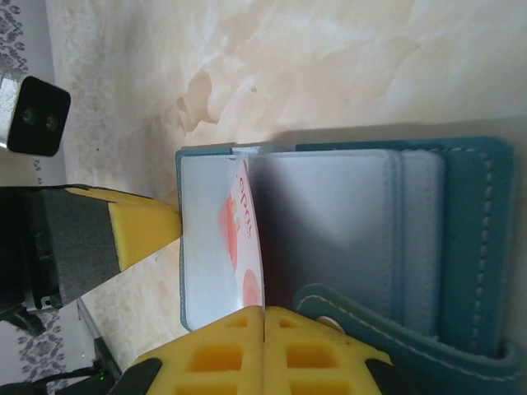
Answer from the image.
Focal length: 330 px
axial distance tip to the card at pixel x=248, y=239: 2 cm
